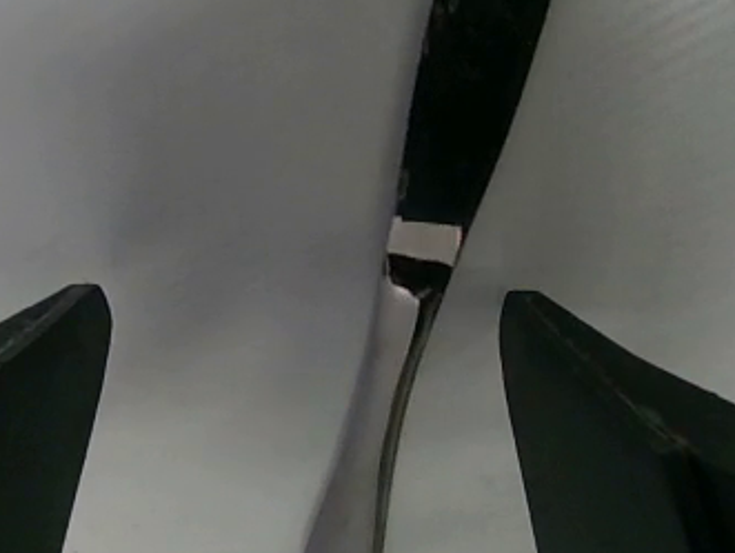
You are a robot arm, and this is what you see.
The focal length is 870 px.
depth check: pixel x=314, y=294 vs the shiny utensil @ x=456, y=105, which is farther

My answer is pixel x=314, y=294.

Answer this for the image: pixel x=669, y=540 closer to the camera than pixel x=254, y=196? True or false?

true

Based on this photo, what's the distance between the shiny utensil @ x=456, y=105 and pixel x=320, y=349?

It's about 57 millimeters.

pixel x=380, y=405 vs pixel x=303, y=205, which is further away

pixel x=380, y=405

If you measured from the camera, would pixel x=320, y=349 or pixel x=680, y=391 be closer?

That would be pixel x=680, y=391.

